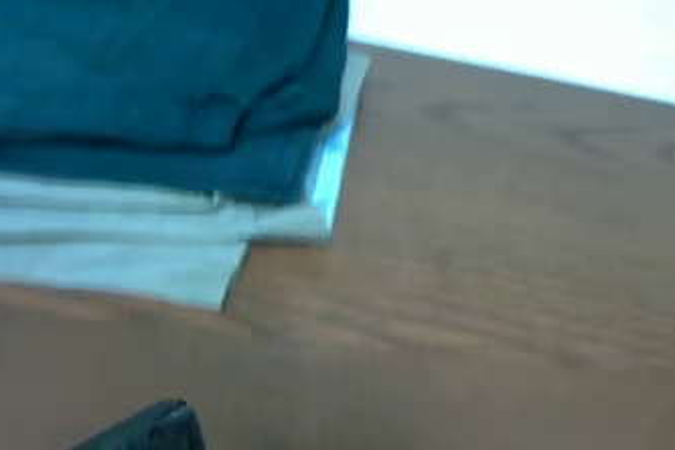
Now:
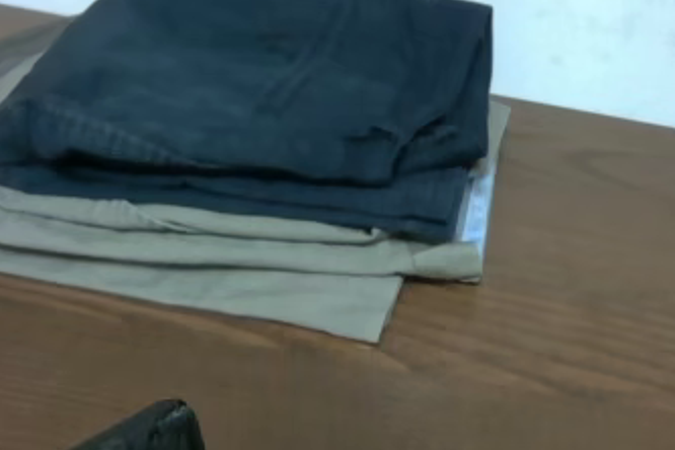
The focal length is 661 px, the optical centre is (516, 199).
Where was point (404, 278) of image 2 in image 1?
[249, 243]
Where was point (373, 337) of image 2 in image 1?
[217, 303]
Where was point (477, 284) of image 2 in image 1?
[325, 244]
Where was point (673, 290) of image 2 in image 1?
[521, 243]
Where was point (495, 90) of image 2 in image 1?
[357, 37]
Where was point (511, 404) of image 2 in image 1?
[354, 362]
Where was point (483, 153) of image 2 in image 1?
[332, 111]
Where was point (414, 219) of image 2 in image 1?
[256, 186]
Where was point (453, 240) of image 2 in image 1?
[300, 201]
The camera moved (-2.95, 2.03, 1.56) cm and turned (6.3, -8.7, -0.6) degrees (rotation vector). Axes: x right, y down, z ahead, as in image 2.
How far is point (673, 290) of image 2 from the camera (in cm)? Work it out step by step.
Match in image 1: (521, 243)
Lens distortion: small
Corrected for the turn = (521, 243) rotated by (-6.3, 8.7, 0.6) degrees = (622, 319)
Shift in x = 622 - 673 = -51 px
Pixels from centre = 622 - 516 = 106 px
Depth = (focal length * move right - pixels from centre * move ahead) / shift = (661 * (-2.95) - 106 * 1.56) / (-51) = (-1949.95 - 165.36) / (-51) = -2115.31 / (-51) = 41.5 cm
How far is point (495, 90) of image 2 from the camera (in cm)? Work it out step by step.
Match in image 1: (357, 37)
Lens distortion: small
Corrected for the turn = (357, 37) rotated by (-6.3, 8.7, 0.6) degrees = (464, 114)
Shift in x = 464 - 495 = -31 px
Pixels from centre = 464 - 516 = -52 px
Depth = (focal length * move right - pixels from centre * move ahead) / shift = (661 * (-2.95) - (-52) * 1.56) / (-31) = (-1949.95 - (-81.12)) / (-31) = -1868.83 / (-31) = 60.3 cm
